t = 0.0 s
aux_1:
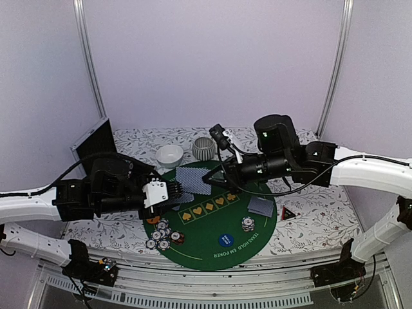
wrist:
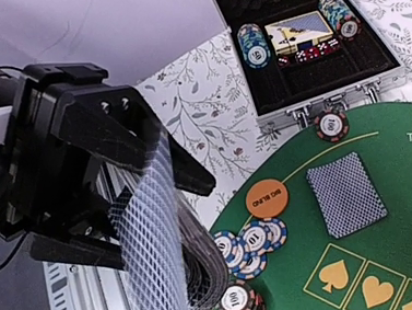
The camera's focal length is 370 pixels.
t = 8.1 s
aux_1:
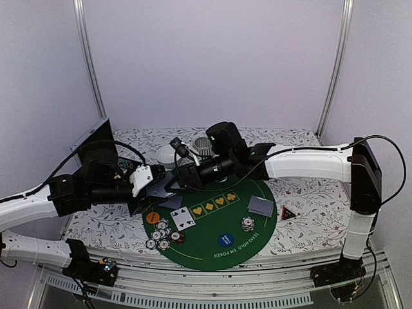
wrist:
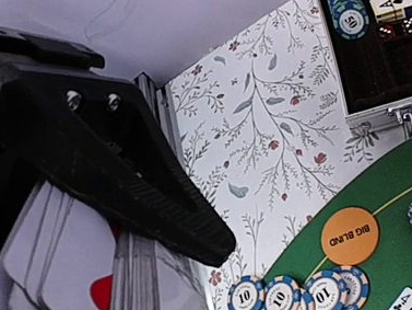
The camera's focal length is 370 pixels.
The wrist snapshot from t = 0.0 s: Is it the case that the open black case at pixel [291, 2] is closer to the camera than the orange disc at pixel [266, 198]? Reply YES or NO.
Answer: NO
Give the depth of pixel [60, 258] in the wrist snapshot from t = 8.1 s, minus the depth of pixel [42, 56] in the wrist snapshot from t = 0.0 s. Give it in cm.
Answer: -52.5 centimetres
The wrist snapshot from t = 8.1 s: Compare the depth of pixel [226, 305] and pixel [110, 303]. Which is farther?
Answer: pixel [226, 305]
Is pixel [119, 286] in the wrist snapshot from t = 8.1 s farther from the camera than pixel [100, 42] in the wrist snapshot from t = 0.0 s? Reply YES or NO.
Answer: NO
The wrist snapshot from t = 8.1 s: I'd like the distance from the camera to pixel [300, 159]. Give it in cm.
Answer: 35.3 centimetres
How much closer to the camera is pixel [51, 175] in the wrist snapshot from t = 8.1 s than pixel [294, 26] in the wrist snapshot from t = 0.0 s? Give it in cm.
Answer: 43.6 centimetres
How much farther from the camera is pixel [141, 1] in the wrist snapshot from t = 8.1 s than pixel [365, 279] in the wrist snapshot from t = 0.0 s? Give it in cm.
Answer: 19.0 centimetres
